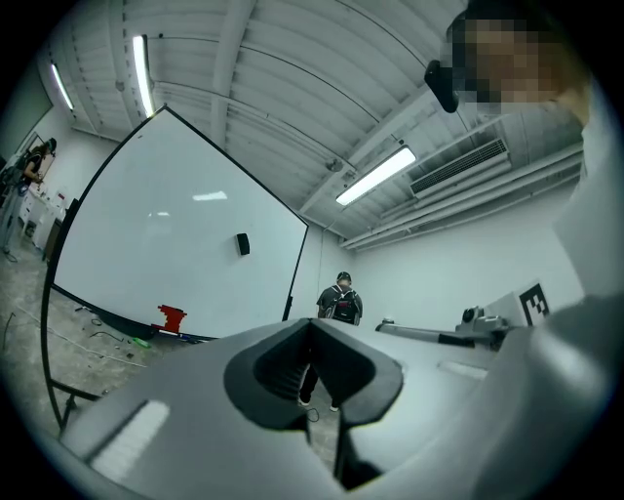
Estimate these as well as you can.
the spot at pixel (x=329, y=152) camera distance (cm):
136
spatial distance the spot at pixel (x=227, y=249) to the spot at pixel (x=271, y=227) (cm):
28
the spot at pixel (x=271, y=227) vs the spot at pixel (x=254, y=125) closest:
spot at pixel (x=271, y=227)
